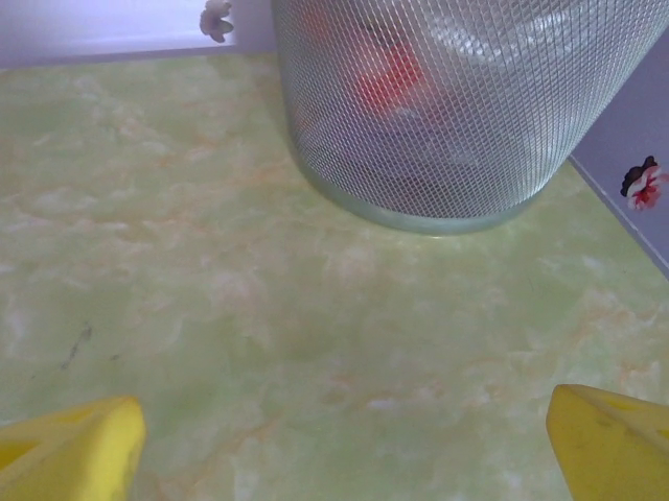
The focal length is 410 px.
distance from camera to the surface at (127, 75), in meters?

0.373 m

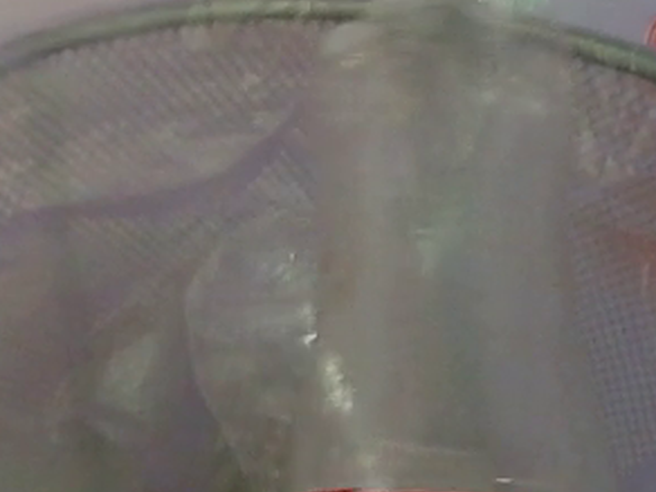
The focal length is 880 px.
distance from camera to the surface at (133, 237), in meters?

0.236 m

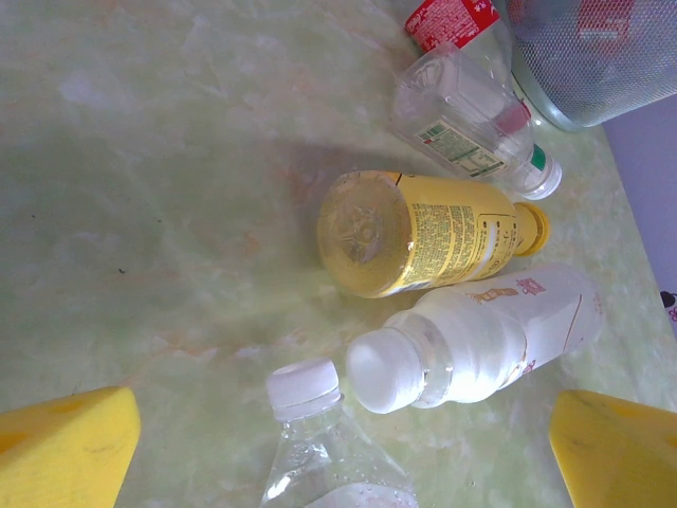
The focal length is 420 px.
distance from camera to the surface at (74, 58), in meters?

0.197 m

